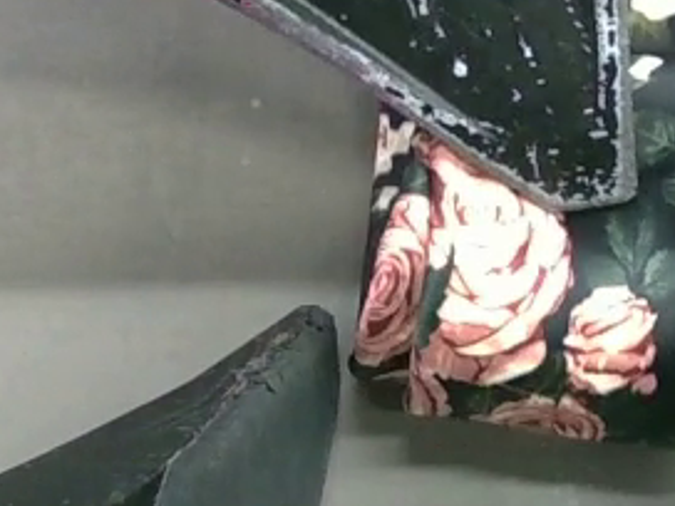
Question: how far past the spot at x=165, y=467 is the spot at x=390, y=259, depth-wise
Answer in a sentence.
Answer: The extra depth of the spot at x=390, y=259 over the spot at x=165, y=467 is 3.6 cm.

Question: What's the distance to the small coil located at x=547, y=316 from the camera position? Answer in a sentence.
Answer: From the viewpoint of this photo, the small coil located at x=547, y=316 is 12.4 cm away.

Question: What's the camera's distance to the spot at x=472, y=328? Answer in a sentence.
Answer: From the viewpoint of this photo, the spot at x=472, y=328 is 12.5 cm away.

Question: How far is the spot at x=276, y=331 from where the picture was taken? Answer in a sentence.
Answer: The distance from the camera to the spot at x=276, y=331 is 13.9 cm.

